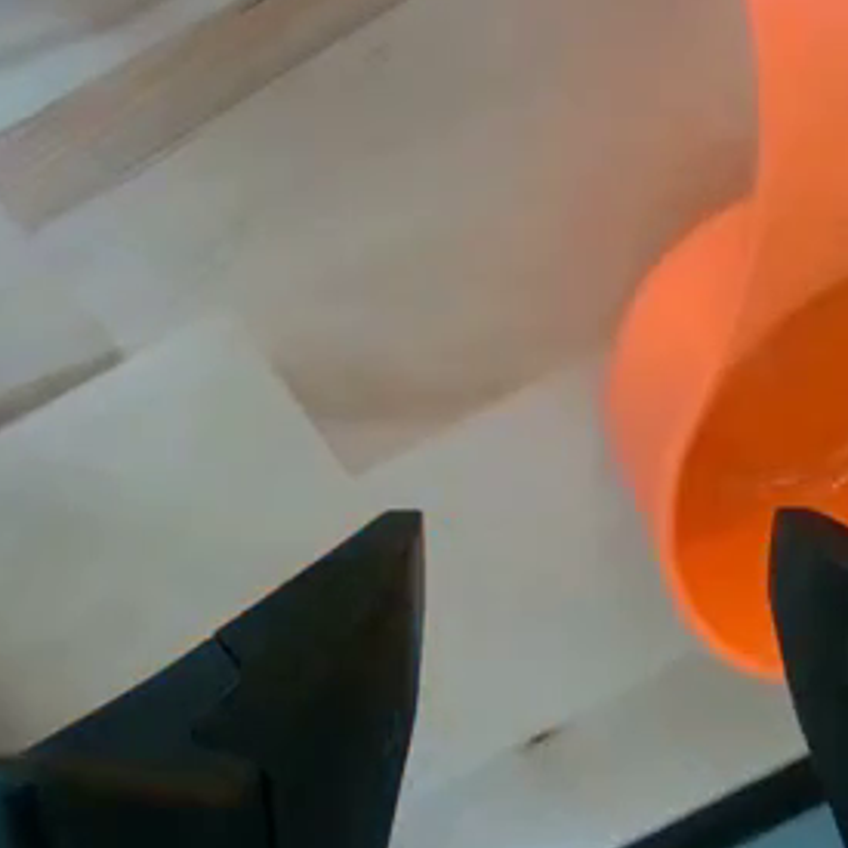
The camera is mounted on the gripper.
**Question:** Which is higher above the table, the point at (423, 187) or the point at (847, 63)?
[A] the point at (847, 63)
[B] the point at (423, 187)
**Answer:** [A]

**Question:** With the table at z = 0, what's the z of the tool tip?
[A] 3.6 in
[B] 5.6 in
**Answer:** [A]

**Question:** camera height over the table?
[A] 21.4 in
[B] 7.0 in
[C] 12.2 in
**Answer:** [B]

